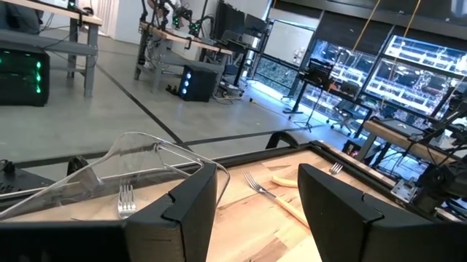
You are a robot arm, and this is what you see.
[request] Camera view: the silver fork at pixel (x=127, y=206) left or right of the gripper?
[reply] left
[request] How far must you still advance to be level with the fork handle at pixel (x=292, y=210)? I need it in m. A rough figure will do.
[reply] 0.30
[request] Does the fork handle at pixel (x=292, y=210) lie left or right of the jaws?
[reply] right
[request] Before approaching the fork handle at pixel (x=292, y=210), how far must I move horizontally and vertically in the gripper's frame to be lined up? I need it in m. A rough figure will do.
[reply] right: 0.10 / down: 0.25
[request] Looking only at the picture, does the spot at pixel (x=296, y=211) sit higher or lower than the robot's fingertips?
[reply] lower
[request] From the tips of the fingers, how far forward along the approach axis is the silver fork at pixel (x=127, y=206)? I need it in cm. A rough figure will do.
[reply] 19
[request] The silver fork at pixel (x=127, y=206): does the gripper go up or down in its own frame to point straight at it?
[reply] down
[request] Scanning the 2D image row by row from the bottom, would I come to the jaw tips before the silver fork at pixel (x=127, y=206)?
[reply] no
